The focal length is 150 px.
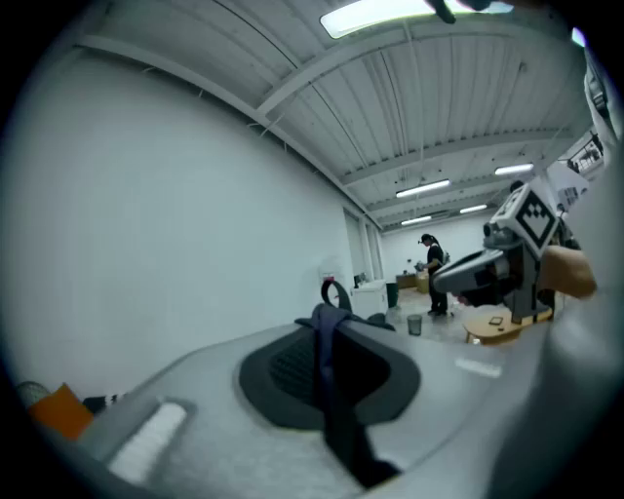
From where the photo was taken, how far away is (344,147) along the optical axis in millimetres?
2407

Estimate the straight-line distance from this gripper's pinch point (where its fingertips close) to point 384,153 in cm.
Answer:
350.4

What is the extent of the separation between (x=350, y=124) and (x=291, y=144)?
1006mm

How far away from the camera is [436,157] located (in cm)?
216.5

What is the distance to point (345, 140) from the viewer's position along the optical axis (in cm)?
223.3

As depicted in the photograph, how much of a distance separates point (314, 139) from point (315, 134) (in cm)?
11.2

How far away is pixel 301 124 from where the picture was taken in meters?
1.821

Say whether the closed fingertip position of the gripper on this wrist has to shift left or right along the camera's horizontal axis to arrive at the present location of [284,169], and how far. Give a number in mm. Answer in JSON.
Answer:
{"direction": "left", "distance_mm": 464}

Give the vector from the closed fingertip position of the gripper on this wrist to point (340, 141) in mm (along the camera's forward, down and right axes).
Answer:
(2151, -1968, 446)

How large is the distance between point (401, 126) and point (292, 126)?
1.825 m

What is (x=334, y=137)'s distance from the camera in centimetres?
216.1

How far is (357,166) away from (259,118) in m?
2.303

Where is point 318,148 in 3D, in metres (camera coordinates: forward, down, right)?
(2.379, -1.837, 0.056)

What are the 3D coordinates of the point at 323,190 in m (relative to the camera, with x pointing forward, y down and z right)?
(2.867, -1.193, 0.162)

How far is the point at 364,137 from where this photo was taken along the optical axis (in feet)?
7.134

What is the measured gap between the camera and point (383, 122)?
1811mm

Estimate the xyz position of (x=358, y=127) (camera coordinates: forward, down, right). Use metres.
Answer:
(1.942, -1.990, 0.701)

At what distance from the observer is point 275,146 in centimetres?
190.9

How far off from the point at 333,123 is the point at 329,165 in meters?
1.037

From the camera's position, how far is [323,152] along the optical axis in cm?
249.7

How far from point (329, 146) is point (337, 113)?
68.8 cm
